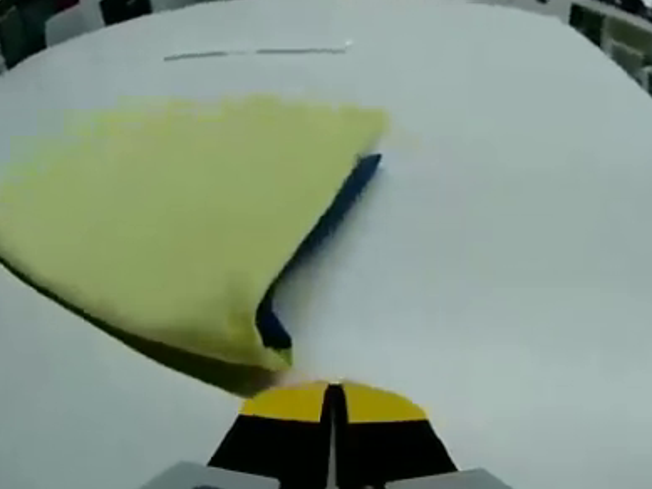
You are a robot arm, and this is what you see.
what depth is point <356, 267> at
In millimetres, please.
Point <356, 267> sits about 159 millimeters away.
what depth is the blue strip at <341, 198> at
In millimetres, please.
The blue strip at <341, 198> sits about 181 millimeters away.
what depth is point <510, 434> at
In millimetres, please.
Point <510, 434> sits about 101 millimeters away.
